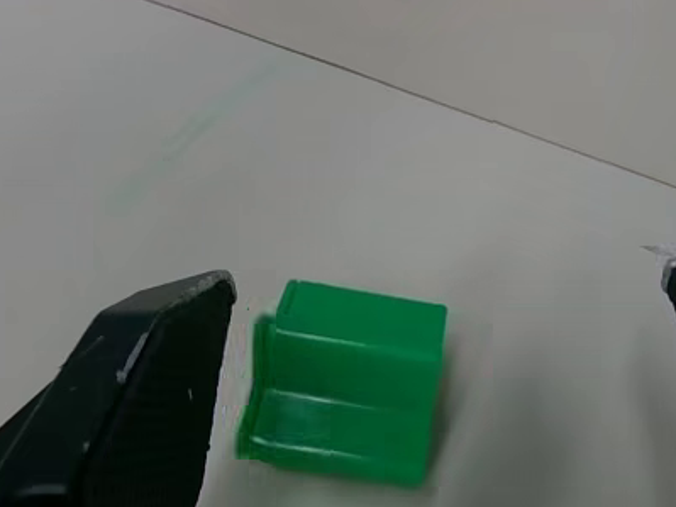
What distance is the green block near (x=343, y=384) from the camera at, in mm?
113 mm
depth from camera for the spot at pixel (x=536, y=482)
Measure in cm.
11.2 cm
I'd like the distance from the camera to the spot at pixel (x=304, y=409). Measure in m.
0.114 m
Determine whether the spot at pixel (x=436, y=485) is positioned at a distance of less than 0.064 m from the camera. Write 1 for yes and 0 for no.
0
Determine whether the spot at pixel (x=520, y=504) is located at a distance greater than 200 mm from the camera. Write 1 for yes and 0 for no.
0
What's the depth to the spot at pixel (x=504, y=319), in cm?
13.2 cm
